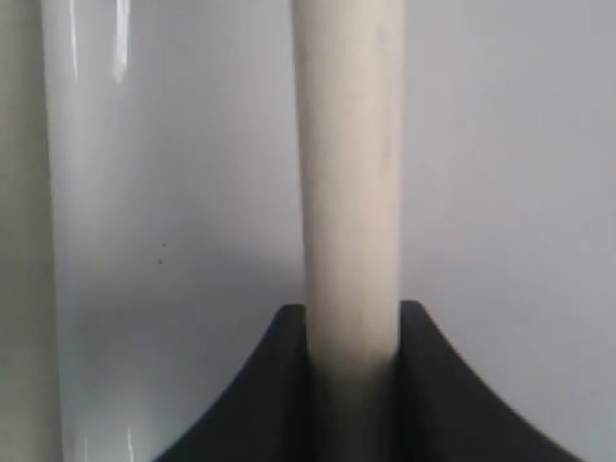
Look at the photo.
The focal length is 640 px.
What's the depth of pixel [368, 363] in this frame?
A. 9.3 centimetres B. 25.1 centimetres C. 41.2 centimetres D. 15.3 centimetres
A
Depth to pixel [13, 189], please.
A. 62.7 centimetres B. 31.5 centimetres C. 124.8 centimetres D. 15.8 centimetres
D
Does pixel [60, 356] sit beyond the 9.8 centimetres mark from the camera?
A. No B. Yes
B
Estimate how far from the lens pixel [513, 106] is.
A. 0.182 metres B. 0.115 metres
B
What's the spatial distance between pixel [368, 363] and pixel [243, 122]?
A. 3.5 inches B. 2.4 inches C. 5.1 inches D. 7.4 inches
B
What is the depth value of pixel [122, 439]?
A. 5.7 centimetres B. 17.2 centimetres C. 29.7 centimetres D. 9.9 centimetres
B
